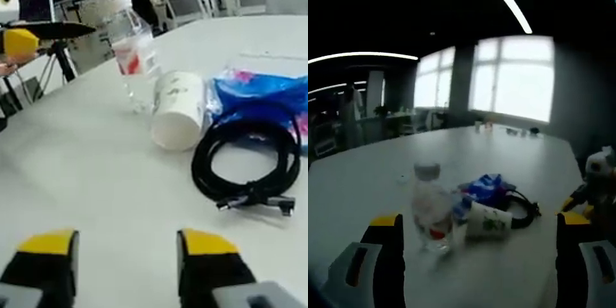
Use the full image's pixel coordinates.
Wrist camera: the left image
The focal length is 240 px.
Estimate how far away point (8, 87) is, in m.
1.506
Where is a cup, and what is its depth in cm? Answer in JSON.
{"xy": [178, 110], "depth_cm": 23.2}
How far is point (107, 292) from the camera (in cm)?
14.0
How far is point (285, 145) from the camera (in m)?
0.183
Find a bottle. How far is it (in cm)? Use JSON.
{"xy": [132, 55], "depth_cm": 31.7}
